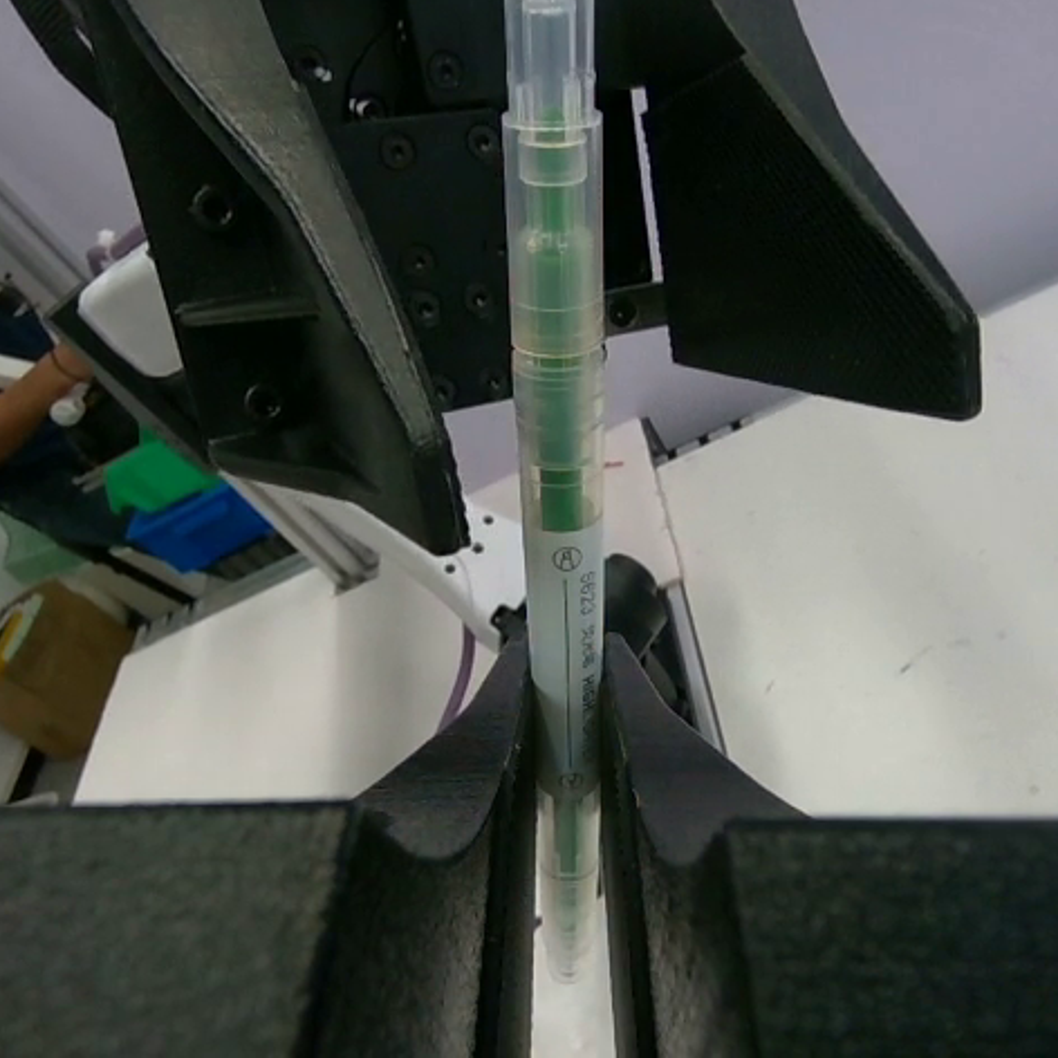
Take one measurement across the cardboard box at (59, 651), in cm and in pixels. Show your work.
Real size ≈ 36.3 cm
Endpoints: (9, 731), (91, 603)
Size in the image = √((91 − 9)² + (731 − 603)²) = 152 px
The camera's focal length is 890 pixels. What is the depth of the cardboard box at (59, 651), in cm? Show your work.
Depth = focal length × real size / size in the image = 890 × 36.3 / 152 = 212.5 cm
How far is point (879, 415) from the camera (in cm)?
64.7
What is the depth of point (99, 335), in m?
0.424
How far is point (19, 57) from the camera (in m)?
0.540
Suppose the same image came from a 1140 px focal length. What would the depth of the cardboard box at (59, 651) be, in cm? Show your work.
Depth = focal length × real size / size in the image = 1140 × 36.3 / 152 = 272.2 cm
